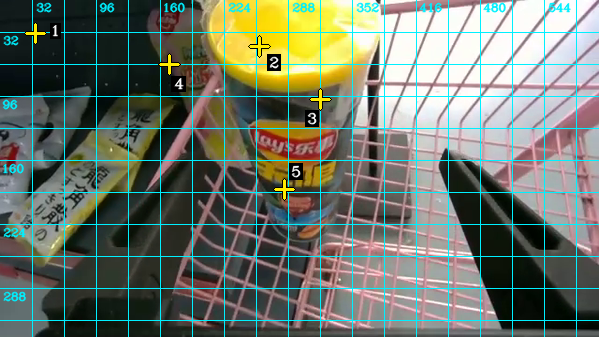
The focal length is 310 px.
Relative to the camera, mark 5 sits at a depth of 191 mm.
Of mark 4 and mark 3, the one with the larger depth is mark 4.
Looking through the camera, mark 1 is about 511 mm away.
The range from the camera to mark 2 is 110 mm.
